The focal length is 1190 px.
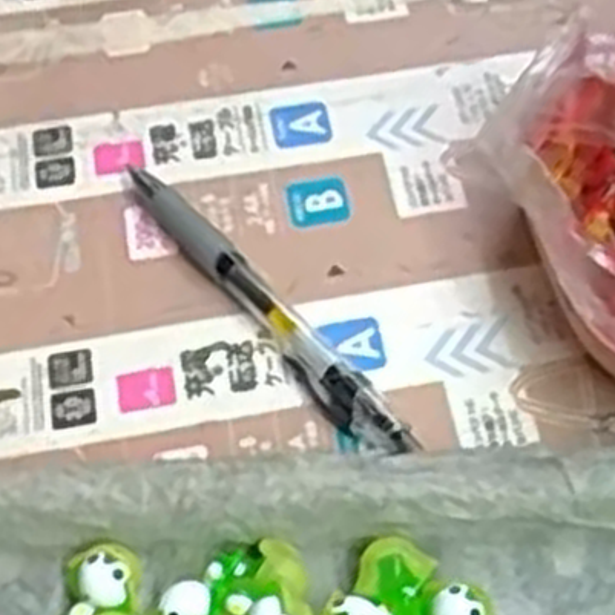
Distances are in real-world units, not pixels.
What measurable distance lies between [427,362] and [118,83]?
16.6 cm

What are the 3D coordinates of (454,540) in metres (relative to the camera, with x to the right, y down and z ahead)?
(0.040, 0.063, 0.315)

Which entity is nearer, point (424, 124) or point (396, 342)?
point (396, 342)

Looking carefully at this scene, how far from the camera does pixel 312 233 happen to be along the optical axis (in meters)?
0.40

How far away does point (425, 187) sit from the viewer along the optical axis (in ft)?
1.33

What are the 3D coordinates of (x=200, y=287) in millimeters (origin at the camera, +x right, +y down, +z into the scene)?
(-34, -6, 387)

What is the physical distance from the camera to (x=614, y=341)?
319 mm

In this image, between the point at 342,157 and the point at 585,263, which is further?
the point at 342,157

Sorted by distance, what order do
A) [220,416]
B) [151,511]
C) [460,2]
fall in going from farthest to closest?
[460,2] > [220,416] > [151,511]

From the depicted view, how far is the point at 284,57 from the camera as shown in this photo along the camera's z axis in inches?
17.58

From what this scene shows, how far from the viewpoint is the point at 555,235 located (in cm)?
33.0

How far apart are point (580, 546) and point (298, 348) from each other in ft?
0.35

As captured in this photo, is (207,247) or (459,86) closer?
(207,247)

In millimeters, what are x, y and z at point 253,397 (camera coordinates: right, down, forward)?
(-16, 27, 360)

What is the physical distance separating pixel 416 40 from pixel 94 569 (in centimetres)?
24.1

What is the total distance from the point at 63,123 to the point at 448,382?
17.1 centimetres

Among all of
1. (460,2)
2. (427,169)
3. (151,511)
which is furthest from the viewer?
(460,2)

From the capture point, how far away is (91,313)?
1.255 ft

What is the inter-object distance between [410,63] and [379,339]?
0.13 meters

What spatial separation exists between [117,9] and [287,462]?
224mm

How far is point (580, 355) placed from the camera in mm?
357

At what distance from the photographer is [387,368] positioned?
14.27 inches

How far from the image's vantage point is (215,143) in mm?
425
